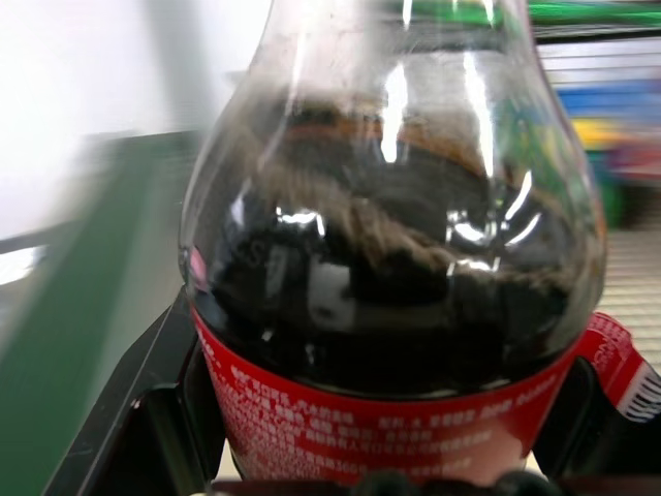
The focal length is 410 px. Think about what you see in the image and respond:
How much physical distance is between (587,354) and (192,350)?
0.063 m

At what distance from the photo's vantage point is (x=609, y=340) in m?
0.064

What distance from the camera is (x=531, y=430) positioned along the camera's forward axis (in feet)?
0.203

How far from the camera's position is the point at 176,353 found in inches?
2.53

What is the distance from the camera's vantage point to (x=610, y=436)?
0.202 feet

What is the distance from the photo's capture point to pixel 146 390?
0.193ft

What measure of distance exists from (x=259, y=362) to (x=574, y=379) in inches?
2.03

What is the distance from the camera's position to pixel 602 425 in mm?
63

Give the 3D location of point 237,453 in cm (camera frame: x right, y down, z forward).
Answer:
(-1.5, 3.3, 6.5)

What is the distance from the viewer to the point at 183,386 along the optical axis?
0.061 meters

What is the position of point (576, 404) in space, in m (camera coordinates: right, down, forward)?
(0.041, 0.026, 0.067)

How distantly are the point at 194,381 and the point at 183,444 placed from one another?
0.035ft

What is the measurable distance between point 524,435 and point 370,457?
0.078ft

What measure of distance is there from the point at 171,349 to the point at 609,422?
69mm

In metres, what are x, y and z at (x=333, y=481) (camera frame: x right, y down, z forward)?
(0.000, 0.034, 0.058)

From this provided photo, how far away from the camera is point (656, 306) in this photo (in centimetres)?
35.2

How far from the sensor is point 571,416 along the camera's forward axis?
68 mm
